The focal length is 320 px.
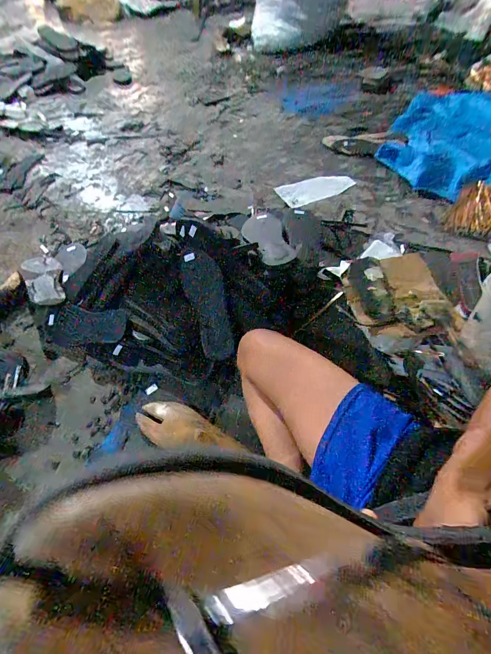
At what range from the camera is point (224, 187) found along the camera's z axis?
1.131 metres

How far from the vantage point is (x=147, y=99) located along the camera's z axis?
1359 mm

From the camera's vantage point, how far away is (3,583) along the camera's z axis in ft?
1.585

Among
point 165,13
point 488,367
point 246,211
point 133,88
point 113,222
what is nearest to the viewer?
point 488,367

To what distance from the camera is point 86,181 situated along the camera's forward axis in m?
1.078

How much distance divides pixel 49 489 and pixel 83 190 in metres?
0.909

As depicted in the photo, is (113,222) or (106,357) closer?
(106,357)

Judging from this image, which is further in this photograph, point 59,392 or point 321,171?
point 321,171

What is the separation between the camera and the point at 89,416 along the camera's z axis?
25.79 inches

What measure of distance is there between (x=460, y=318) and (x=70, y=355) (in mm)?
787

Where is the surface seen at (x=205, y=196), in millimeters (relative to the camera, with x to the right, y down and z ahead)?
(-131, -429, 1046)

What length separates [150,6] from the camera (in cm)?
175.9

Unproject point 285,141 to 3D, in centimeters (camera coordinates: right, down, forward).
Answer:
(15.5, -72.2, 124.4)

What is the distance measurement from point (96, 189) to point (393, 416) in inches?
43.01

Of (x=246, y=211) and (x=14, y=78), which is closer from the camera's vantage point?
(x=246, y=211)

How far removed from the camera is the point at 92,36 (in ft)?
5.679

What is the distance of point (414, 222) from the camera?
1008 millimetres

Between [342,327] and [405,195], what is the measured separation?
21.68 inches

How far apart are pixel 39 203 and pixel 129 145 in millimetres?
394

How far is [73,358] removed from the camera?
2.296ft

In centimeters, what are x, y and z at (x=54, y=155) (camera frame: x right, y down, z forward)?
(-69.4, -62.4, 116.0)

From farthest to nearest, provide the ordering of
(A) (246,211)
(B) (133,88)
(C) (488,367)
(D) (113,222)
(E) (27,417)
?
(B) (133,88) → (A) (246,211) → (D) (113,222) → (E) (27,417) → (C) (488,367)

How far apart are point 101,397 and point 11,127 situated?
120.6 cm
